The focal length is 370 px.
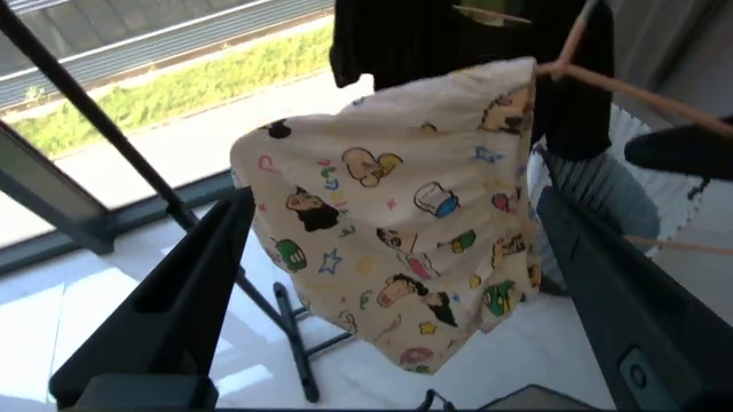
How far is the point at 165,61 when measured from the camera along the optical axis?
109.15 inches

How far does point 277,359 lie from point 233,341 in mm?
137

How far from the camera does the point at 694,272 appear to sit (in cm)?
119.5

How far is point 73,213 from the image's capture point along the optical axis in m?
1.031

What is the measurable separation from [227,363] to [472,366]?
0.659 metres

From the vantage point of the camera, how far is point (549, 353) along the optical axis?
1.055m

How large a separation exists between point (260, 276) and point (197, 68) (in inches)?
92.90

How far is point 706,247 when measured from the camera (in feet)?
3.967

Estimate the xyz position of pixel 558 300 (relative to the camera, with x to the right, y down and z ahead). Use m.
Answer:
(0.583, 0.282, 1.120)

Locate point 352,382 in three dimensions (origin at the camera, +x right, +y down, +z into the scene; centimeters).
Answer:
(-3.2, 47.0, 99.4)

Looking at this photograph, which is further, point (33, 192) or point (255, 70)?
point (255, 70)

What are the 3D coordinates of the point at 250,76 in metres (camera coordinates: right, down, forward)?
(-0.923, -1.062, 3.032)

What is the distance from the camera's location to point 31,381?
96.8cm

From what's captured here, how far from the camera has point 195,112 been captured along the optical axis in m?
3.079

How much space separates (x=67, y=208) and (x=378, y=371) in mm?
954

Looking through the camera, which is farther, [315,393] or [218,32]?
[218,32]

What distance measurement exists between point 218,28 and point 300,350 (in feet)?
8.606

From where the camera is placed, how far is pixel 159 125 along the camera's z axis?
3.037m

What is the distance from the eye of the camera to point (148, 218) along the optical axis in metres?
1.190

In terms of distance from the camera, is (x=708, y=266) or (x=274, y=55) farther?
(x=274, y=55)

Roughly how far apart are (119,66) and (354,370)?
111.60 inches
